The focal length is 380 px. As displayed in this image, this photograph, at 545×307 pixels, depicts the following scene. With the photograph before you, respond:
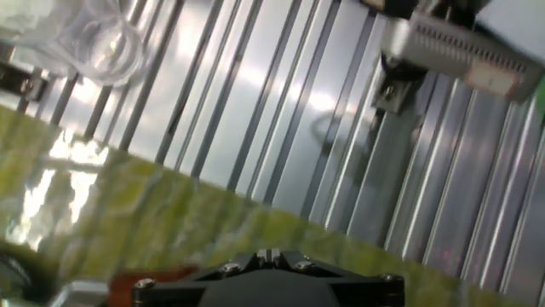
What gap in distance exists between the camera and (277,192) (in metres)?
0.39

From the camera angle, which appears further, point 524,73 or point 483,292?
point 483,292

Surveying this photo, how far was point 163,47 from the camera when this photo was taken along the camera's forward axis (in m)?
0.42

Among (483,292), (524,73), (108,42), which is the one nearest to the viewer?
(524,73)

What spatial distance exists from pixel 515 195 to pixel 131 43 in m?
0.42

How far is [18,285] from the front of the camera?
1.214 ft

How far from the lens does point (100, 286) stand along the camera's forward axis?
0.964 ft

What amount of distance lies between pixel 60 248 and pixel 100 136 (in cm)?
11.9

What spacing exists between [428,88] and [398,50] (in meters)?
0.20

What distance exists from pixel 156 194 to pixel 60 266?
0.389 feet

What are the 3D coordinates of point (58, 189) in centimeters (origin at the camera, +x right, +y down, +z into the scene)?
(-22.4, 4.1, 40.0)

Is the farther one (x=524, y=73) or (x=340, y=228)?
(x=340, y=228)

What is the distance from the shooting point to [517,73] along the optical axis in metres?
0.21

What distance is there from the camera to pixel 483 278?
0.38 meters

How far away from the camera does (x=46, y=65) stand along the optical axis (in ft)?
1.31

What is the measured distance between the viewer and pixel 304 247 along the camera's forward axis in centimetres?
38.4

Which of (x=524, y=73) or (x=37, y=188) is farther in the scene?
(x=37, y=188)

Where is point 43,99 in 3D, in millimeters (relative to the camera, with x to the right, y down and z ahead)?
(-247, -54, 412)

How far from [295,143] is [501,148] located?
0.685 ft

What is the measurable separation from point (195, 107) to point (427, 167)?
24.7 centimetres

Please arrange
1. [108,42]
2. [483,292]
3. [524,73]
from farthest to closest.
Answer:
[108,42]
[483,292]
[524,73]

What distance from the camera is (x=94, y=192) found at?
398 mm

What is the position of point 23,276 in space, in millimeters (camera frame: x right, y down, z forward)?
(-244, 123, 374)
